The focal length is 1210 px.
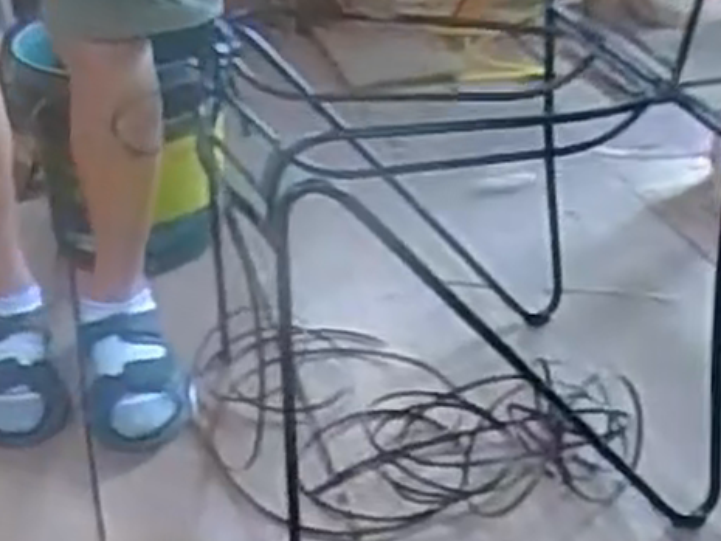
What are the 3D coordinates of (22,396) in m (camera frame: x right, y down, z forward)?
(-0.415, 0.154, 1.444)

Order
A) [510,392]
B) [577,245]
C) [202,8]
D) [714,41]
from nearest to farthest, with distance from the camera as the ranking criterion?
[202,8] → [510,392] → [577,245] → [714,41]

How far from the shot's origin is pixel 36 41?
161.4cm

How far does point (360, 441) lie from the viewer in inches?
55.31

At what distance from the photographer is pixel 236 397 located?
151.8 centimetres

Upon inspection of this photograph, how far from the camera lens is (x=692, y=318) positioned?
1.657 meters

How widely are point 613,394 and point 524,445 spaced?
0.111 metres

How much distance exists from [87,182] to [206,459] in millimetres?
378

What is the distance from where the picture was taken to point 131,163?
1.351 m

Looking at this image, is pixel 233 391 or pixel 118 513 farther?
pixel 233 391

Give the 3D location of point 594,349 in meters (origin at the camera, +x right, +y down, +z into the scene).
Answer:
(0.301, 0.104, 1.619)

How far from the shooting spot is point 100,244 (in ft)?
5.291

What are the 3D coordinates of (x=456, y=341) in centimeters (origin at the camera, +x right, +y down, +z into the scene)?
(12.5, 9.5, 161.9)

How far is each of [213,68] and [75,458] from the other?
18.89 inches

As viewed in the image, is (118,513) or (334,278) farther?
(334,278)

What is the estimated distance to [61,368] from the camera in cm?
147.1

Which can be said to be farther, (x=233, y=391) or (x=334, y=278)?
(x=334, y=278)

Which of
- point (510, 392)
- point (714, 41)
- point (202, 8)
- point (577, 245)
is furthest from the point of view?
point (714, 41)

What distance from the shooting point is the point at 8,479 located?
1.341m

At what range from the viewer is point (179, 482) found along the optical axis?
1.352 metres

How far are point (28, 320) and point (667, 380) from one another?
796 millimetres

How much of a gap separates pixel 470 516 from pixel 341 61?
1445 mm

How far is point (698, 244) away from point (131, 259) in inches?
36.32
